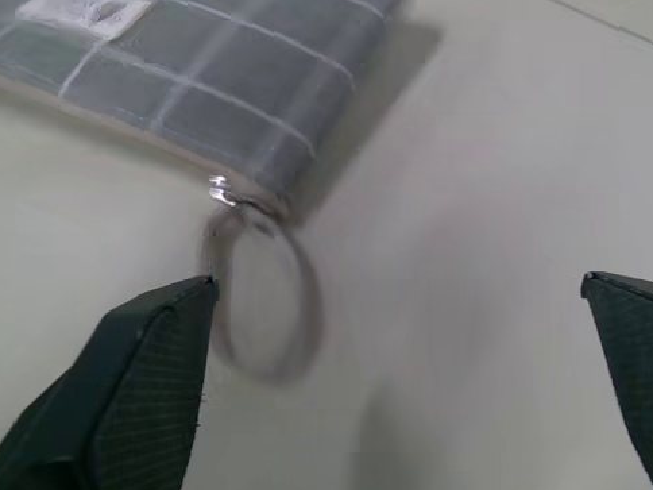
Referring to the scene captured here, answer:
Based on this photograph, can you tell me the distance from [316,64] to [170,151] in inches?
2.45

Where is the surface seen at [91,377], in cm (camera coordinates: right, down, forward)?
(-2.8, 1.6, 6.5)

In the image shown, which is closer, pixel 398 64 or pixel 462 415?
pixel 462 415

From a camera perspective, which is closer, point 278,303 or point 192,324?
point 192,324

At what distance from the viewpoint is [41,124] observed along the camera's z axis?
196mm

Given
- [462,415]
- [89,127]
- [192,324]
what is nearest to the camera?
[192,324]

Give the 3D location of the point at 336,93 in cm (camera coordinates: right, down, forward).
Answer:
(0.4, -5.6, 19.7)

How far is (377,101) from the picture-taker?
0.681 ft

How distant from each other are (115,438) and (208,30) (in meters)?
0.177

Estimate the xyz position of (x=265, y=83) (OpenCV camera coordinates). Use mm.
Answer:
(-21, -57, 189)

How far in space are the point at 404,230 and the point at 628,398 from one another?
93 millimetres

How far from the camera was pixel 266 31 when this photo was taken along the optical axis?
20.3 centimetres

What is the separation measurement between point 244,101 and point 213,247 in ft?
0.177

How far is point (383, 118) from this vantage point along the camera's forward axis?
7.94 inches

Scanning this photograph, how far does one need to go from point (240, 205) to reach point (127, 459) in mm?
118

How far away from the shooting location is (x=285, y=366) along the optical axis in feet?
0.462

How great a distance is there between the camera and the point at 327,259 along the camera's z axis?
0.532 feet

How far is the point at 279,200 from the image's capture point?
171mm

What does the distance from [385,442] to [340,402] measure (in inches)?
0.58

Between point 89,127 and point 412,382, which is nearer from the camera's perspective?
point 412,382

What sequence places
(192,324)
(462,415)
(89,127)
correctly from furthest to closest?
(89,127)
(462,415)
(192,324)

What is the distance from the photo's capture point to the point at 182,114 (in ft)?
0.594

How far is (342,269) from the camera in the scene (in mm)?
160
